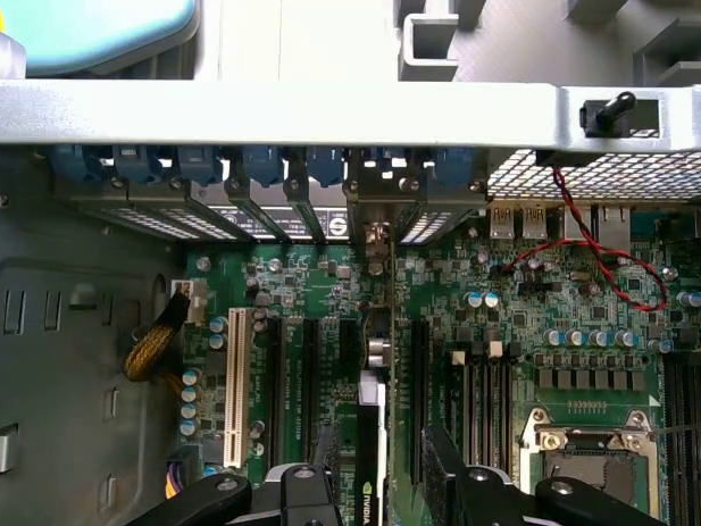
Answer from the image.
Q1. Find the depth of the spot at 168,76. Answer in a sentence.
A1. Looking through the camera, the spot at 168,76 is about 0.284 m away.

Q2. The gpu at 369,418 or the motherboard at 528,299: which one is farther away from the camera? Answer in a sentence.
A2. For the gpu at 369,418 versus the motherboard at 528,299, the deeper object is the motherboard.

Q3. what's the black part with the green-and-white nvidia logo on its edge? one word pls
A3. GPU

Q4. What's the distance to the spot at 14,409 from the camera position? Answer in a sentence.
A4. The estimated depth of the spot at 14,409 from the camera is 0.139 m.

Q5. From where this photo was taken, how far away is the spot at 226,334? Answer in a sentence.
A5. The spot at 226,334 sits 0.256 m from the camera.

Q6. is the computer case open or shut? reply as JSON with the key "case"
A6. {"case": "open"}

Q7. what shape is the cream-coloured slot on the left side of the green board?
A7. It's a long, narrow rectangle.

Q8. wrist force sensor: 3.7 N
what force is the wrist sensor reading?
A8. The wrist force sensor reads 3.7 N.

